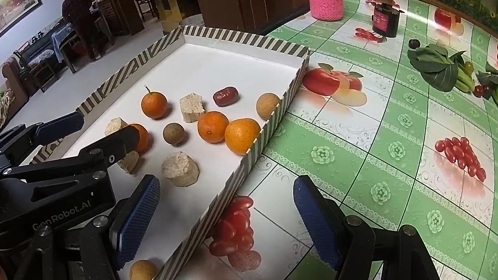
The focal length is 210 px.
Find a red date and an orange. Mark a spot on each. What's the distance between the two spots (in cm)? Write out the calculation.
Red date: pixel (228, 95), depth ≈ 23.8 cm
Orange: pixel (211, 126), depth ≈ 19.9 cm
Gap across the image ≈ 3.8 cm
Depth gap = 23.8 - 19.9 = 3.9 cm
Distance = √(gap across the image² + depth gap²) = √(3.8² + 3.9²) = 5.4 cm
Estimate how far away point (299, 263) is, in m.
0.121
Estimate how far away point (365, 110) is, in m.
0.205
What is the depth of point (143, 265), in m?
0.124
